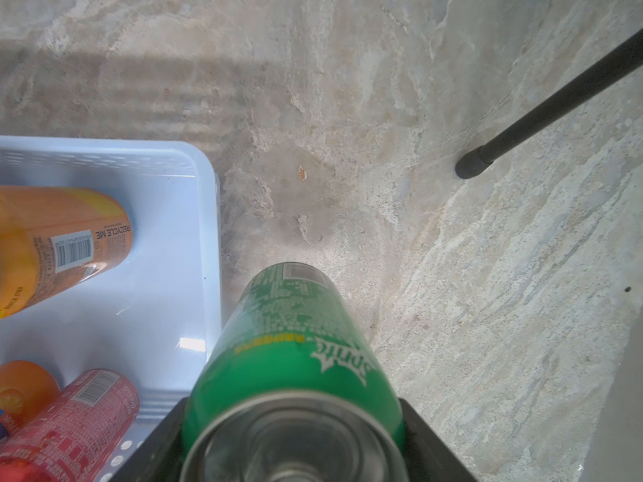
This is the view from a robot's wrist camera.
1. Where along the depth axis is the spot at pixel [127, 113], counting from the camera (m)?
I'd estimate 0.206m.
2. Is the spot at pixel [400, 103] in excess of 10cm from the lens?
yes
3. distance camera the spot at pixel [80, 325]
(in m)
I'd estimate 0.224m.
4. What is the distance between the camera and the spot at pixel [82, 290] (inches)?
Roughly 8.6in.
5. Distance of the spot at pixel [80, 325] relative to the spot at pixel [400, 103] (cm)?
Roughly 33.8cm in a straight line.
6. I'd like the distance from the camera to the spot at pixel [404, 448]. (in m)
I'd say 0.080m.
